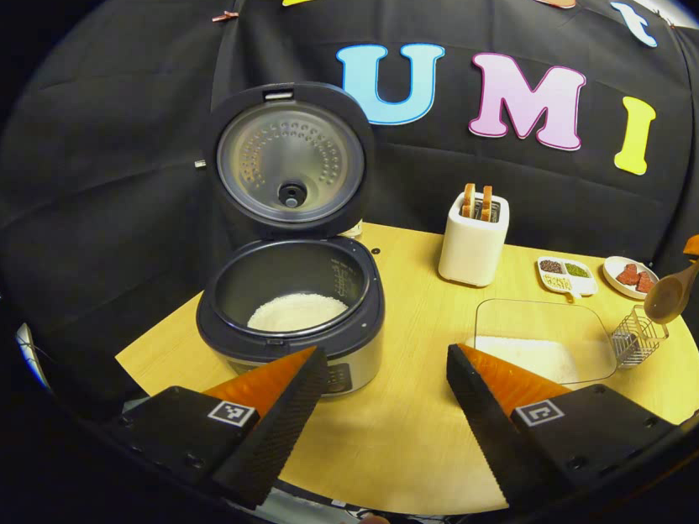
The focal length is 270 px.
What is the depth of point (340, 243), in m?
0.406
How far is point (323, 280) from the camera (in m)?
0.431
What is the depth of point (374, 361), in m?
0.296
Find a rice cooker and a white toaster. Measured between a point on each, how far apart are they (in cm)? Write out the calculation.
Rice cooker: at (291, 332), depth ≈ 23.6 cm
White toaster: at (473, 248), depth ≈ 50.9 cm
Gap across the image ≈ 27.2 cm
Depth gap = 50.9 − 23.6 = 27.3 cm
Total distance = √(gap across the image² + depth gap²) = √(27.2² + 27.3²) = 38.5 cm
